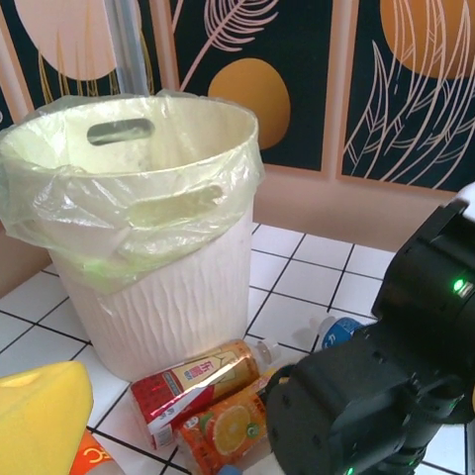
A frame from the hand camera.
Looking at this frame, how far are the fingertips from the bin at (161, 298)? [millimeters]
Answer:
337
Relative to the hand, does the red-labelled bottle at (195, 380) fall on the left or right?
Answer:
left
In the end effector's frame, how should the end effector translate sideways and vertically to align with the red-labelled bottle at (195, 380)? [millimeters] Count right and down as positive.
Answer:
-93, 256
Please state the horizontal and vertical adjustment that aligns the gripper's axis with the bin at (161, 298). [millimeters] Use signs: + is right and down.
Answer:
-123, 163
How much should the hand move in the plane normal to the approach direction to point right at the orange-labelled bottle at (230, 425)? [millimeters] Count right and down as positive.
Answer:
-50, 269
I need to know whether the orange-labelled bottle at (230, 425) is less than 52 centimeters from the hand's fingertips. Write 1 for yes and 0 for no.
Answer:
1
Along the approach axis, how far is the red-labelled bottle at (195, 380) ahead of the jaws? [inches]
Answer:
9.7
